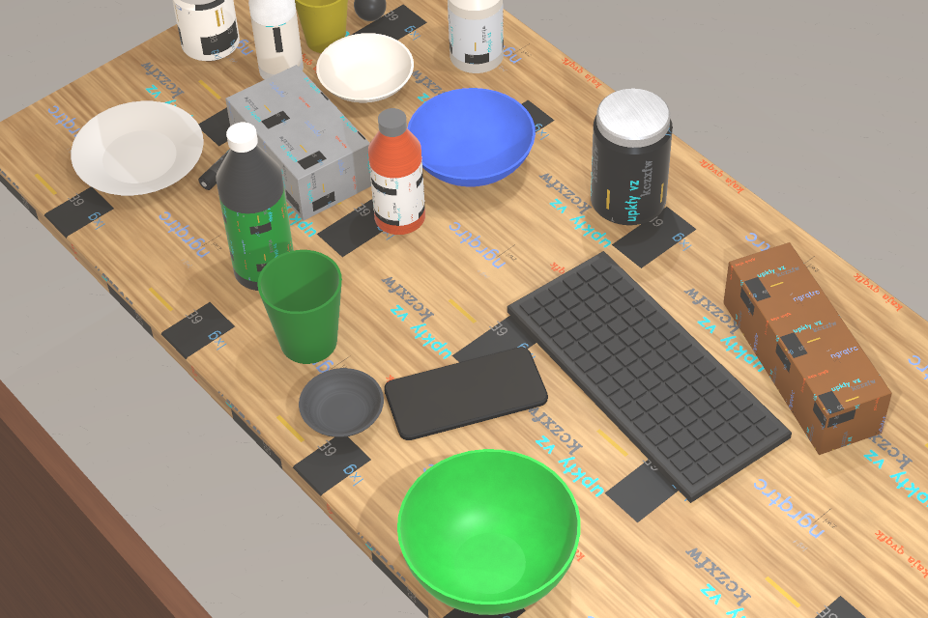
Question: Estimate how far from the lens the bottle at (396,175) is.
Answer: around 1.93 meters

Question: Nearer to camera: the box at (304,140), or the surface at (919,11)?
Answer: the box at (304,140)

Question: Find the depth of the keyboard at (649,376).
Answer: around 1.84 meters

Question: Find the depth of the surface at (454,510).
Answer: around 1.74 meters

